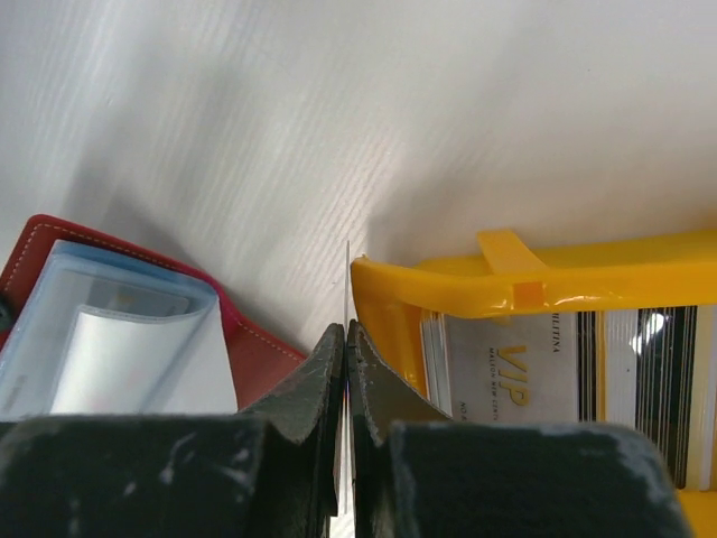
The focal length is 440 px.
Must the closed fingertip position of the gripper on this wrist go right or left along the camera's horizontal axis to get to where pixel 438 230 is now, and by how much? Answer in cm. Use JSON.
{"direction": "right", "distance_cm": 3.8}

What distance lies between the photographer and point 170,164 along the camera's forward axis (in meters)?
0.198

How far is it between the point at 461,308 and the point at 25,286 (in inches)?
6.77

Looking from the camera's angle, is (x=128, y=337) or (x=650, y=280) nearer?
(x=650, y=280)

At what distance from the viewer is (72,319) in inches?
6.77

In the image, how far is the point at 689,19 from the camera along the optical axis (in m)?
0.153

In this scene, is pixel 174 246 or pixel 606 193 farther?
pixel 174 246

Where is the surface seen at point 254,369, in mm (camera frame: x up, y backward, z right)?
(-47, -215, -51)

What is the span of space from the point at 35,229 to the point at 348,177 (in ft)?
0.407

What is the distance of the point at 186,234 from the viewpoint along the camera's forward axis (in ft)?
0.676

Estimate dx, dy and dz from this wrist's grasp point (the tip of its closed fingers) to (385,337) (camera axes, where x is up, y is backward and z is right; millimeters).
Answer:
(-3, -7, 13)

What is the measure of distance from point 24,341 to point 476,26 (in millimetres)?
210

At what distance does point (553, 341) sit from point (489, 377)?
0.032m

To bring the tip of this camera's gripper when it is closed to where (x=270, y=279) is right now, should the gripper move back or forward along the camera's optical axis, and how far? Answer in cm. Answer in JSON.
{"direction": "forward", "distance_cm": 5.6}

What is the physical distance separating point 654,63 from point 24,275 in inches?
10.01

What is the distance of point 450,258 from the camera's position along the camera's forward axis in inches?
7.44

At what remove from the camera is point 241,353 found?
21.4 centimetres

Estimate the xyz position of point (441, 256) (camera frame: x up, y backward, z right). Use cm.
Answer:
(0.7, -19.0, 3.6)

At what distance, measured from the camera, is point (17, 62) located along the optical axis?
19.6cm

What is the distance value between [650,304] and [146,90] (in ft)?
0.672

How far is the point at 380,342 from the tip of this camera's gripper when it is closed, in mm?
14

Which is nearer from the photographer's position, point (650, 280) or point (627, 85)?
point (650, 280)

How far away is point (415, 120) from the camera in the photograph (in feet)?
0.579

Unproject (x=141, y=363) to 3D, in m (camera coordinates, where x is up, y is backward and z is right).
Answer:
(-0.040, -0.189, -0.094)

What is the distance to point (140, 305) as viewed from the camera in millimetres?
185

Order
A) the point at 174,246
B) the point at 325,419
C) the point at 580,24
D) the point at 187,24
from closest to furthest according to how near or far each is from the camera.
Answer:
the point at 325,419 → the point at 580,24 → the point at 187,24 → the point at 174,246

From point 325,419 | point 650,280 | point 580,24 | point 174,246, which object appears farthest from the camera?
point 174,246
